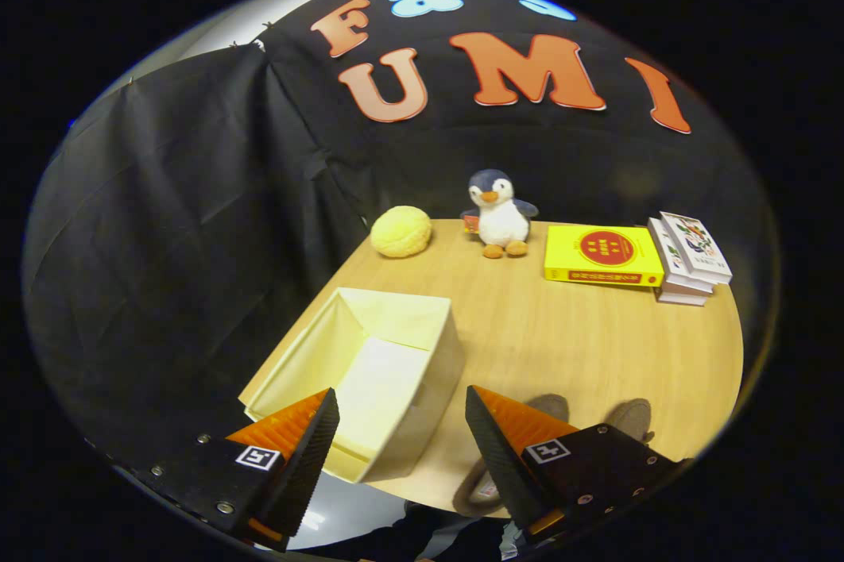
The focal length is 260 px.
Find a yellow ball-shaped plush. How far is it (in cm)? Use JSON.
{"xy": [400, 231], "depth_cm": 63.6}
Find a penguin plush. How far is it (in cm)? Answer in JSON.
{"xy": [501, 214], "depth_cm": 53.1}
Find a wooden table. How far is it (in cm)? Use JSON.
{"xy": [571, 340], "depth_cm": 36.7}
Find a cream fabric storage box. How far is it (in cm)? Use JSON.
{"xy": [389, 364], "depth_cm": 45.1}
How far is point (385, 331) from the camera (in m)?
0.45
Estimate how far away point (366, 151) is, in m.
0.86
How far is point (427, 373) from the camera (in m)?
0.27
